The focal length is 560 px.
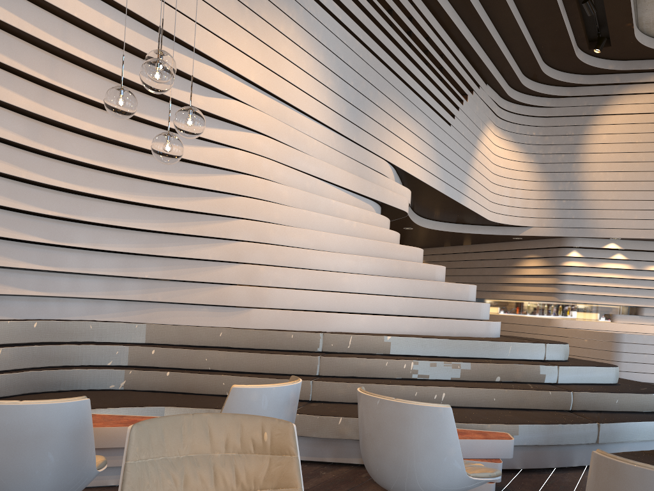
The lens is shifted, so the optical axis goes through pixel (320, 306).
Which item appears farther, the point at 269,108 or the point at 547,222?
the point at 547,222

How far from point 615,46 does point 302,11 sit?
24.6 ft

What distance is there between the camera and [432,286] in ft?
18.1

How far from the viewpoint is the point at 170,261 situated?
4.45 meters

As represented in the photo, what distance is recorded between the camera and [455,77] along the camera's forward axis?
28.5 feet

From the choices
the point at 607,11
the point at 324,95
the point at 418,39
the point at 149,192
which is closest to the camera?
the point at 149,192

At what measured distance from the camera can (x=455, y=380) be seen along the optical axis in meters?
4.91

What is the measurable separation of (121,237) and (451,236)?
29.8 ft

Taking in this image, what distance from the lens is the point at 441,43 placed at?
809 cm

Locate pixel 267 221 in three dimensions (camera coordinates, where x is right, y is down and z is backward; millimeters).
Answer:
(-447, -713, -4731)

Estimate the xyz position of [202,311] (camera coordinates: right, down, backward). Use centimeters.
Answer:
(-96, 4, -458)

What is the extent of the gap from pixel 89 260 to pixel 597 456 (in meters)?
3.58

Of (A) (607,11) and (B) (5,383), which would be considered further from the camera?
(A) (607,11)

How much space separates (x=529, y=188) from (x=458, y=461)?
32.1 ft

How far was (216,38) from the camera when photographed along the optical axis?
4.11 meters

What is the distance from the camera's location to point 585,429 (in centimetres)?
431

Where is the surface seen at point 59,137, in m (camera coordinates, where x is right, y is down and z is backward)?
(-1.64, -1.06, -3.54)

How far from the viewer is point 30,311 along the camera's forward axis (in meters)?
4.01

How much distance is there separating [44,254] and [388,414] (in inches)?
107

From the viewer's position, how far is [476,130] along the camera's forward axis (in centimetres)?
964

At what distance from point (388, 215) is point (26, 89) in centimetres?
492

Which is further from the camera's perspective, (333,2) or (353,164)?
(353,164)

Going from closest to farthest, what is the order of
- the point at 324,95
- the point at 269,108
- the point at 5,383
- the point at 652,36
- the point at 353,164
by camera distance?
the point at 5,383 → the point at 269,108 → the point at 324,95 → the point at 353,164 → the point at 652,36
